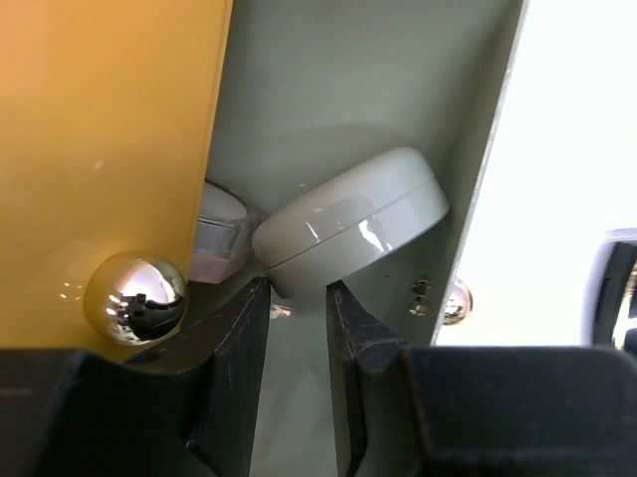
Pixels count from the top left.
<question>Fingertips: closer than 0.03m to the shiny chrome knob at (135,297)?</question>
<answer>No</answer>
